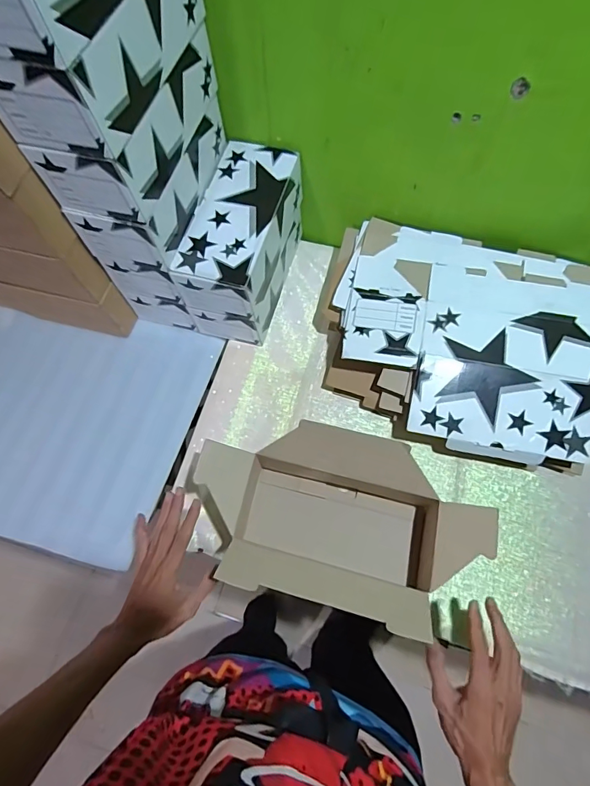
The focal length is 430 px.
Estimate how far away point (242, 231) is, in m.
0.653
